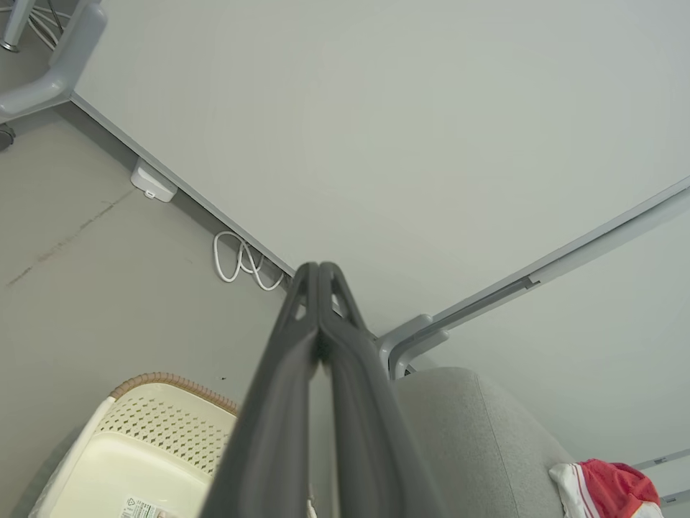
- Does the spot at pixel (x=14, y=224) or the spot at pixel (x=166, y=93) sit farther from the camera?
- the spot at pixel (x=166, y=93)
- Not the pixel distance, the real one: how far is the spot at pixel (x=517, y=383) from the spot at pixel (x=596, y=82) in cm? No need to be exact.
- 85 centimetres
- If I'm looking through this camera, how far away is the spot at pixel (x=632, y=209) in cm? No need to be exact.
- 75 centimetres
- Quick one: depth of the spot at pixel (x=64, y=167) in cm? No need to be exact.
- 61 centimetres
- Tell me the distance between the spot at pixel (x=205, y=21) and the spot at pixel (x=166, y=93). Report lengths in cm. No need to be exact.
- 15 centimetres
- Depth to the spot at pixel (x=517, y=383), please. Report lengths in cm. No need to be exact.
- 109 centimetres
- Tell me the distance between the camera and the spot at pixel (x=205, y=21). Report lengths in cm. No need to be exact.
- 55 centimetres
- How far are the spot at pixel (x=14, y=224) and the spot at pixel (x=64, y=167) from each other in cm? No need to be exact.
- 17 centimetres
